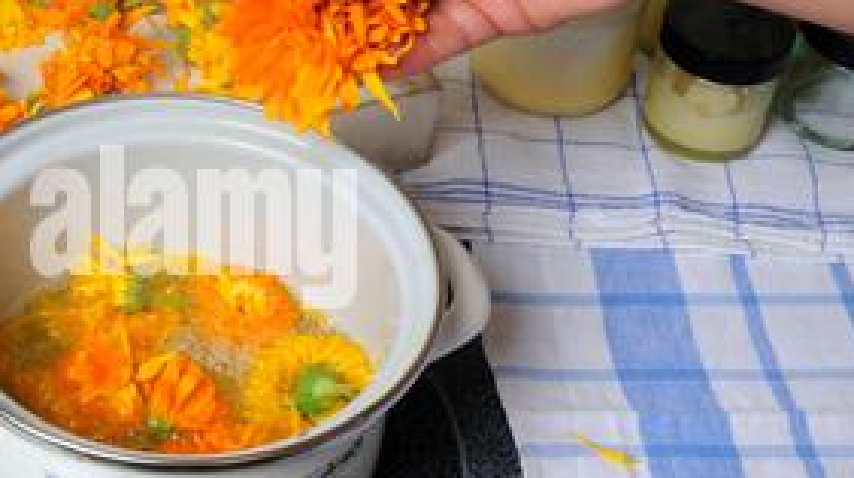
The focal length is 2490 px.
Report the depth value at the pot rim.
870 millimeters.
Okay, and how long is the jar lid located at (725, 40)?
59 millimeters.
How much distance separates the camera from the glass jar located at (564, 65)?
1183 millimeters.
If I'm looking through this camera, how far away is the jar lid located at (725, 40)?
1152 millimeters.
